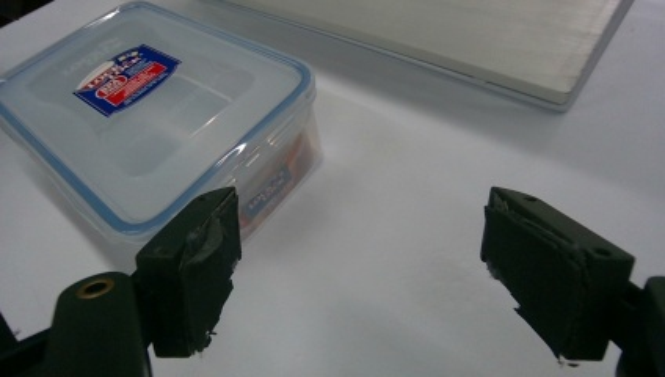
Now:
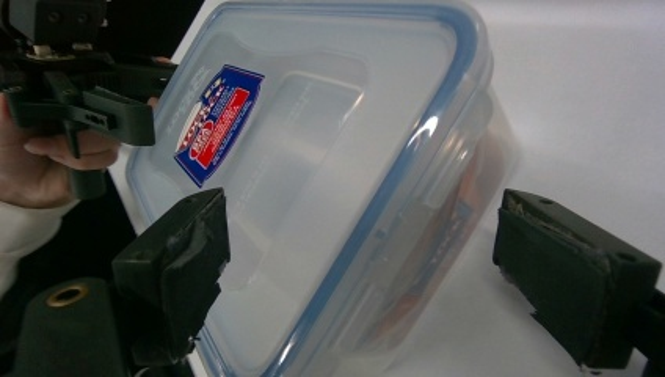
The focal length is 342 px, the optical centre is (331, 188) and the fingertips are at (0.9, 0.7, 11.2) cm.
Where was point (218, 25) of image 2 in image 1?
[136, 15]
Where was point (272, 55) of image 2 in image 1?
[187, 51]
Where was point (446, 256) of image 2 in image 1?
[270, 201]
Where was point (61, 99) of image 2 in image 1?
out of view
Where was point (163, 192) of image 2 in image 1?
[54, 115]
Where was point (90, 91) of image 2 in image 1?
out of view
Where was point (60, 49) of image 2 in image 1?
out of view
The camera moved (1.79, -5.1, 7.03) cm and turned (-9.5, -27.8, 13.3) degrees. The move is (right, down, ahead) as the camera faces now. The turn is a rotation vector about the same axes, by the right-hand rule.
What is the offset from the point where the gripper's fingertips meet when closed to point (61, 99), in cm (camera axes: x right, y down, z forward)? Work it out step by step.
In image 1: out of view, so can't triangulate
Depth: about 18.7 cm
Right of the camera = (x - centre x) * depth / focal length = (61 - 331) * 18.7 / 342 = -14.8 cm
Down from the camera = (y - centre y) * depth / focal length = (99 - 188) * 18.7 / 342 = -4.9 cm
From the fingertips = (right, down, depth) - fingertips = (-14.8, -4.9, 18.7) - (0.9, 0.7, 11.2) = (-15.7, -5.6, 7.5) cm
Between the fingers? no
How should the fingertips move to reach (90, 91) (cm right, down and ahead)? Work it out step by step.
In image 1: out of view, so can't triangulate
Depth: about 18.3 cm
Right of the camera: about -13.1 cm
Down from the camera: about -5.2 cm
From the fingertips = (right, down, depth) - fingertips = (-13.1, -5.2, 18.3) - (0.9, 0.7, 11.2) = (-14.0, -5.9, 7.1) cm
Between the fingers? no
